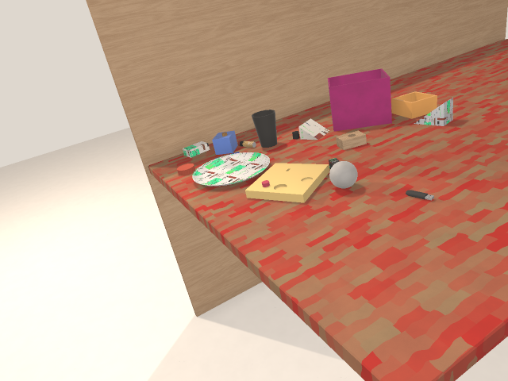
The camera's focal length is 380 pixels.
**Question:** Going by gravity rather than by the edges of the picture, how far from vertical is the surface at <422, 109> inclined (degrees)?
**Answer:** 0 deg

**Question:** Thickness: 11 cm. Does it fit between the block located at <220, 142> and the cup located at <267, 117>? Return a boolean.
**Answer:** false

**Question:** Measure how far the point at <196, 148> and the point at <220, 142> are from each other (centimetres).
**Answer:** 10 cm

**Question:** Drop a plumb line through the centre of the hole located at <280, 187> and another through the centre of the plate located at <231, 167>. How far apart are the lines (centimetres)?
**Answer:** 23 cm

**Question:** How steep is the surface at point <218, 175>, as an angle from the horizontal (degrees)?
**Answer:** 0 deg

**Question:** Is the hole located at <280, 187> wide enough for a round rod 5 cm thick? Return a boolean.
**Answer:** false

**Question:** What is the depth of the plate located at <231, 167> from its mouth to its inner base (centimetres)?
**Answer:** 1 cm

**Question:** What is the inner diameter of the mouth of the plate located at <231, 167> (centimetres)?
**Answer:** 21 cm

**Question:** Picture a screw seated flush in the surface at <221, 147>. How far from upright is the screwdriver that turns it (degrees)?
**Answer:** 90 deg

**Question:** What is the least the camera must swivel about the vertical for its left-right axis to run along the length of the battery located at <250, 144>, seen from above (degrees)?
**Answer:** 41 deg

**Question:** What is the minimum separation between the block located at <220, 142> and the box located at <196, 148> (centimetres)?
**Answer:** 4 cm

